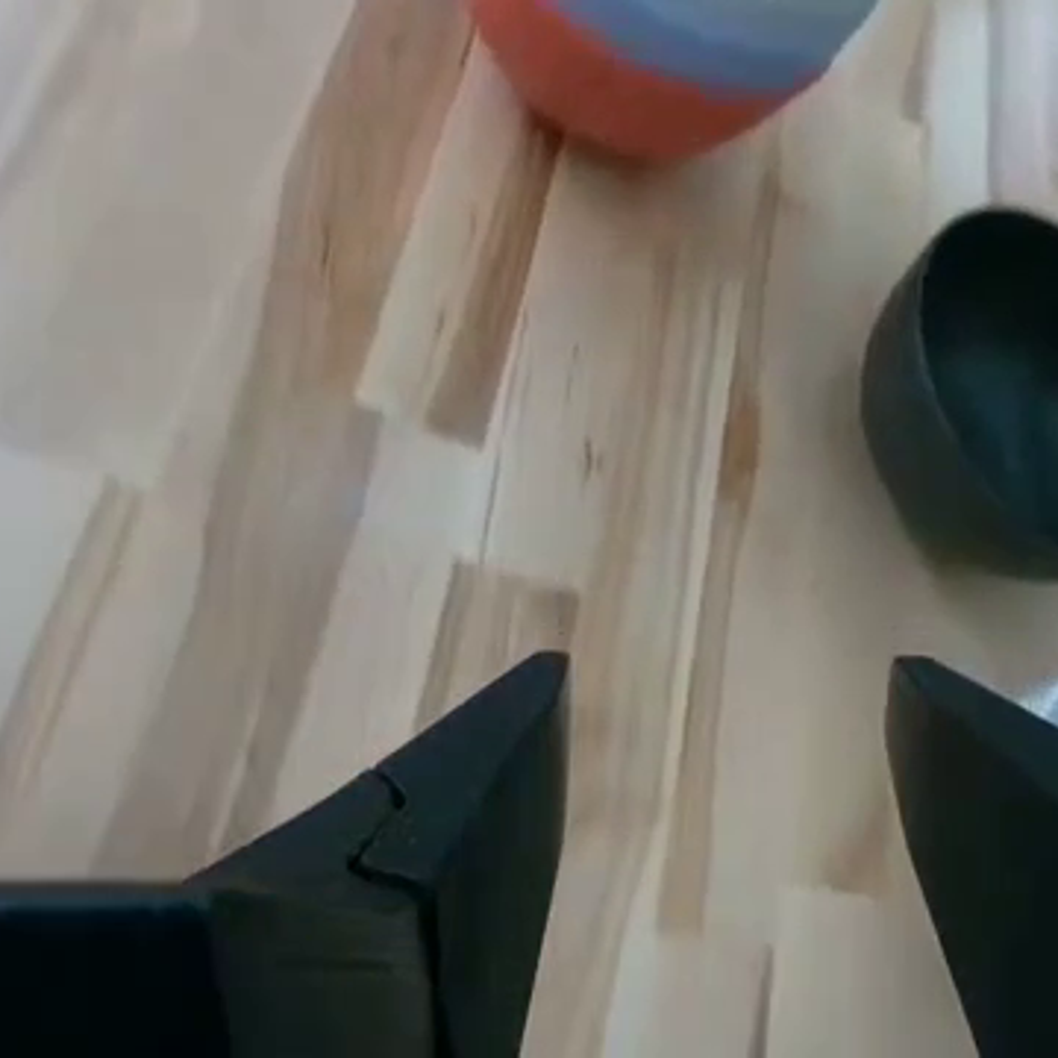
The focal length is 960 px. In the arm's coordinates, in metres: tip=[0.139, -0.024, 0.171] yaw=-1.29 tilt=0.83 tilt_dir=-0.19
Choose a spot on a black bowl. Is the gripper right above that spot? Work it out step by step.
Black bowl: pixel (1035, 430)
Where the gripper would land: (398, 823)
Gap right in the image ≈ 0.250 m
Gap up in the image ≈ 0.167 m
Image right, in the arm's axes = (cos(yaw), sin(yaw)) = (cos(-1.29), sin(-1.29)) = (0.277, -0.961)
Image up, in the arm's axes = (-sin(yaw), cos(yaw)) = (0.961, 0.277)
Move = gap right · image right + gap up · image up = 0.250 · (0.277, -0.961) + 0.167 · (0.961, 0.277) = (0.230, -0.194) m
Target = tip + move = (0.139, -0.024) + (0.230, -0.194) = (0.369, -0.218) m
Distance to move = √(0.230² + (-0.194)²) = 0.301 m
Lined up (within 0.02 m)? 0.301 ≥ 0.02, so no
